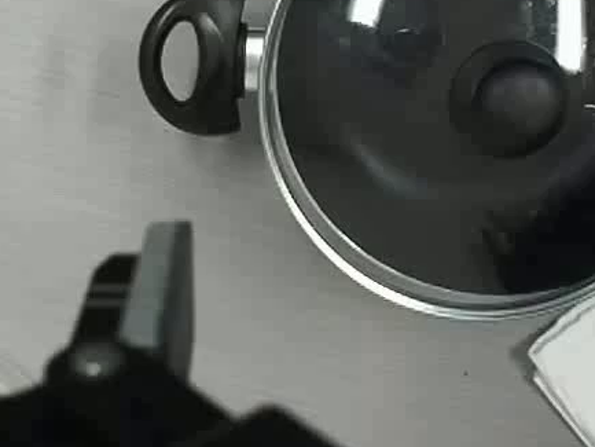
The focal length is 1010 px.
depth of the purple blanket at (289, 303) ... can't see any purple blanket
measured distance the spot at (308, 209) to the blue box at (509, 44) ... not found
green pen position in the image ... green pen not found
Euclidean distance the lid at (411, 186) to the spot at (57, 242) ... 24 cm
